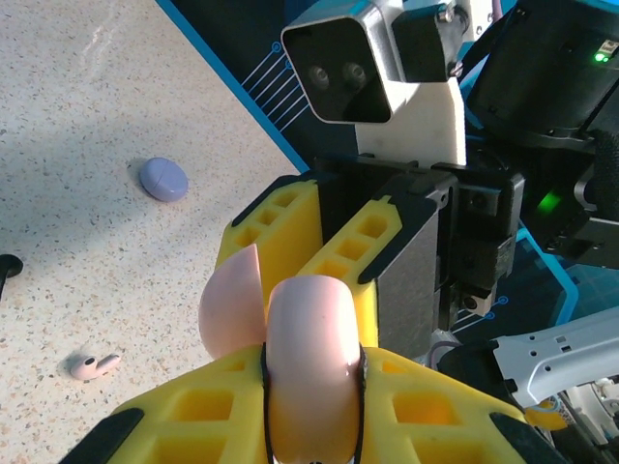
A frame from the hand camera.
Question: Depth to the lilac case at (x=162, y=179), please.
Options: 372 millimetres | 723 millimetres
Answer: 372 millimetres

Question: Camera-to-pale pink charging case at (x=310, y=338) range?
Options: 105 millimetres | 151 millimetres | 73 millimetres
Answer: 73 millimetres

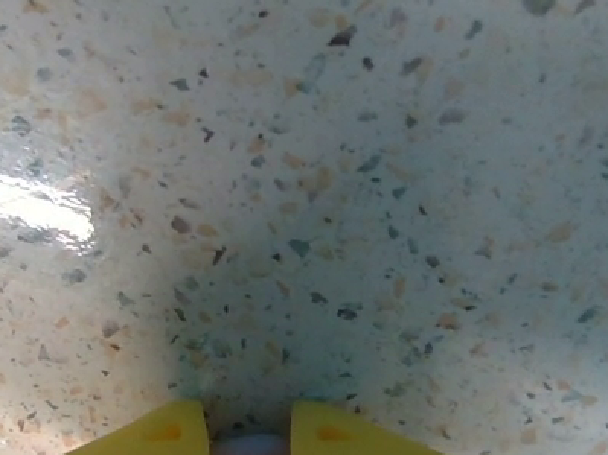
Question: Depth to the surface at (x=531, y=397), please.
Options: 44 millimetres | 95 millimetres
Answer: 95 millimetres

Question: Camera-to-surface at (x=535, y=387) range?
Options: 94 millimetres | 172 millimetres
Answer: 94 millimetres

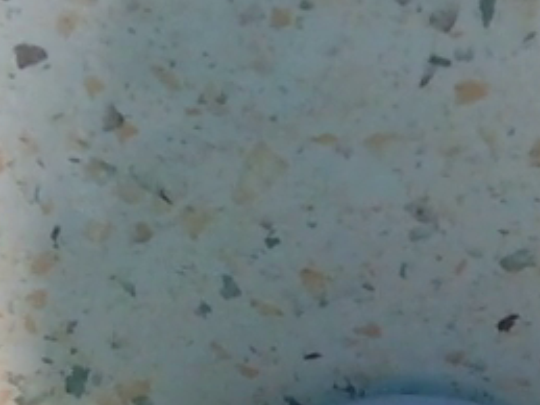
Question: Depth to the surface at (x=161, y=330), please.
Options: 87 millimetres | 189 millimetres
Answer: 87 millimetres

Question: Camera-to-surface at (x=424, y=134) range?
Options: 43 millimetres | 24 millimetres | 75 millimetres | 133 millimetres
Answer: 75 millimetres

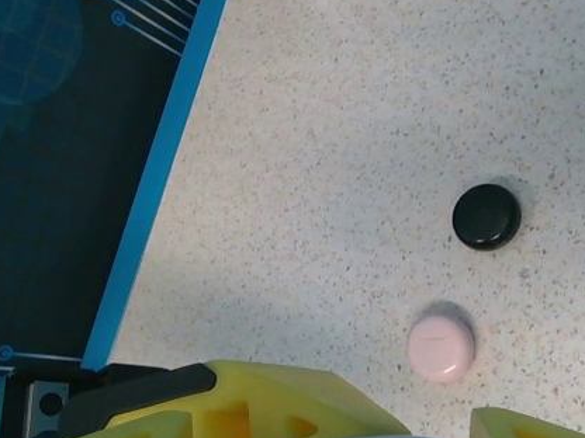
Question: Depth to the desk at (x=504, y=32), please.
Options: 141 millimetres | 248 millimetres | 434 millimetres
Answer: 434 millimetres

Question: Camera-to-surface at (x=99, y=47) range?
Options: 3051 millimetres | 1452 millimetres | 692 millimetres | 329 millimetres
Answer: 692 millimetres

